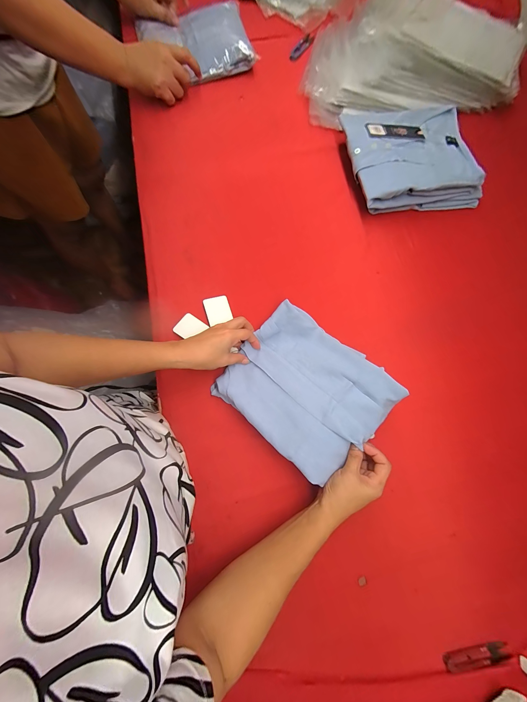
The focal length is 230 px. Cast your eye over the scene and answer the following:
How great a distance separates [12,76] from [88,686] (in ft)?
2.997

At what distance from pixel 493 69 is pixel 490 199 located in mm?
392

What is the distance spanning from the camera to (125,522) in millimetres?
195

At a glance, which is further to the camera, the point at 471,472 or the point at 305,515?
the point at 471,472

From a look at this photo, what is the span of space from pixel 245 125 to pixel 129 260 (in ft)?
3.465

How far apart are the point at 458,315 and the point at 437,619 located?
1.696ft

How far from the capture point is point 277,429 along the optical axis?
14.26 inches

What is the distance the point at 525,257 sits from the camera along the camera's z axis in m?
0.508

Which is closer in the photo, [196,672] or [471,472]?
[196,672]

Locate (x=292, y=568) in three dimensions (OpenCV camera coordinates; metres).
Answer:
(0.037, 0.276, 0.297)

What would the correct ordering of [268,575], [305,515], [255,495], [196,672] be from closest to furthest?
[196,672] < [268,575] < [305,515] < [255,495]

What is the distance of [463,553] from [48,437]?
0.600m

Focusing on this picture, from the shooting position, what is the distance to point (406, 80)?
56.1cm

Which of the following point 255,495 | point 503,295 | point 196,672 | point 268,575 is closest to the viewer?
point 196,672

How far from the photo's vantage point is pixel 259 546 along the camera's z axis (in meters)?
0.328

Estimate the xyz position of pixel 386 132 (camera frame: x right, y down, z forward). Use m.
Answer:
(0.252, -0.448, 0.480)

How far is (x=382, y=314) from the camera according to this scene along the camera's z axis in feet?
1.608

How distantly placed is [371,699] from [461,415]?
447 millimetres

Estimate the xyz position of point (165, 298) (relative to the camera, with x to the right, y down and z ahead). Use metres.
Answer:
(-0.195, -0.105, 0.466)

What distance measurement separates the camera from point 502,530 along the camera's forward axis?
39.7 cm

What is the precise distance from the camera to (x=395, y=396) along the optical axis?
0.366m

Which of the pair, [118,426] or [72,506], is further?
[118,426]

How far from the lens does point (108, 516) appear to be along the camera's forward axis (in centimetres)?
18.8
